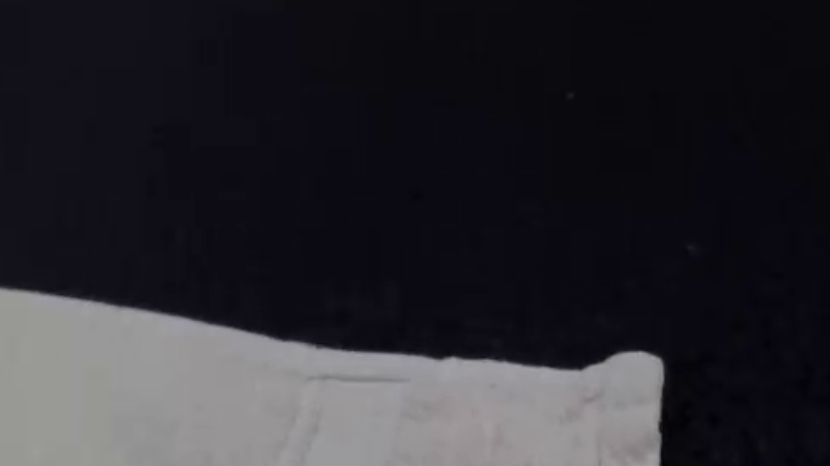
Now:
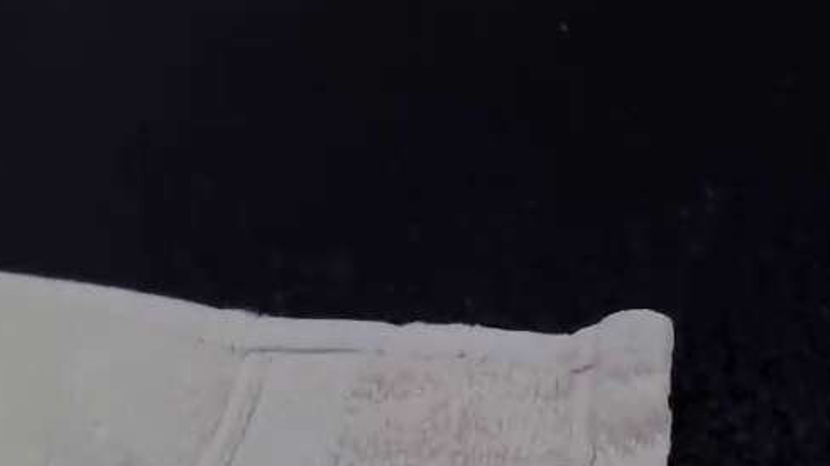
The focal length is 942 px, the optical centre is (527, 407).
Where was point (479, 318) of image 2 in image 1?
[503, 354]
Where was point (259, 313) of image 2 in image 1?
[317, 345]
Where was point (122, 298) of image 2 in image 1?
[191, 325]
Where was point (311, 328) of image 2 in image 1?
[364, 359]
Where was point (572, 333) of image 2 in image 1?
[582, 369]
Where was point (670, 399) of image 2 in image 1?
[660, 424]
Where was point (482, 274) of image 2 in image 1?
[506, 317]
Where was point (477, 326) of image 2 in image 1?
[504, 362]
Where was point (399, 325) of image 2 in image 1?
[439, 359]
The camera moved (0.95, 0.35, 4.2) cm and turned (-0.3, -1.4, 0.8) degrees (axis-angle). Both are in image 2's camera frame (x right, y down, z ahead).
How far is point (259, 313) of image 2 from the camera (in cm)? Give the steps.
Match in image 1: (317, 345)
Lens distortion: too large to triangulate
Depth by eye ≈ 19.3 cm
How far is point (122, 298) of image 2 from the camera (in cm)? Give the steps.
Match in image 1: (191, 325)
Lens distortion: too large to triangulate
Depth by eye ≈ 20.3 cm
